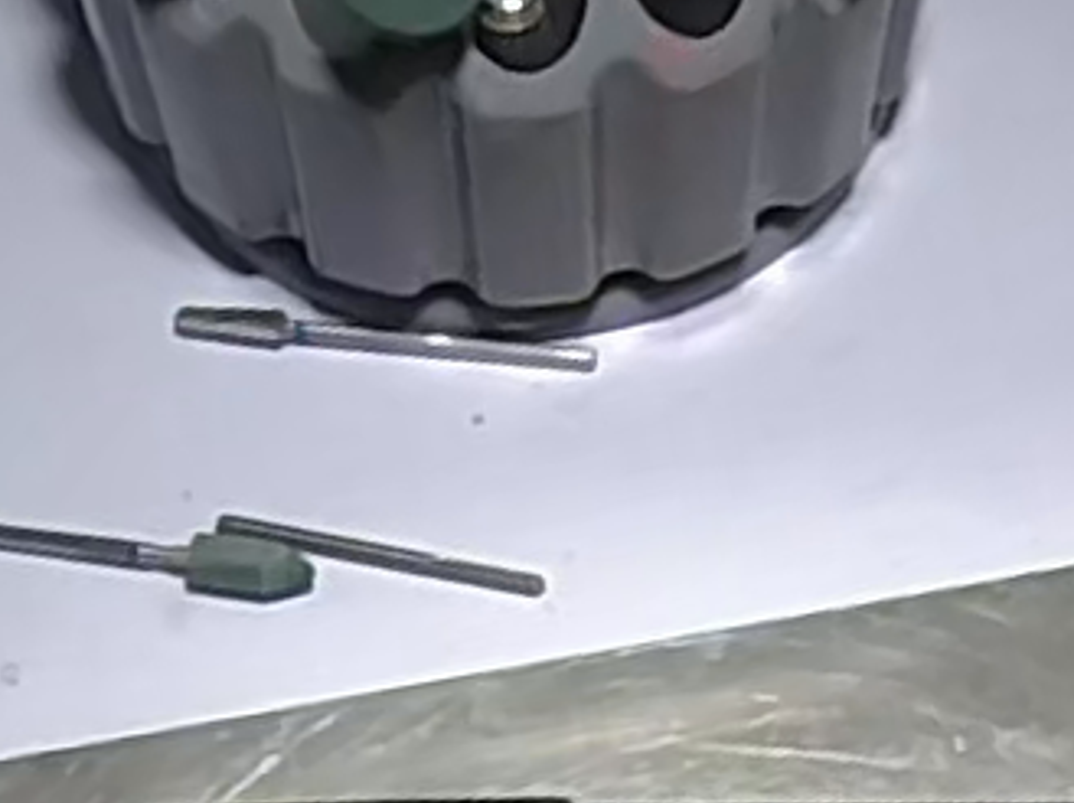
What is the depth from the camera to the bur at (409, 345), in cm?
23.5
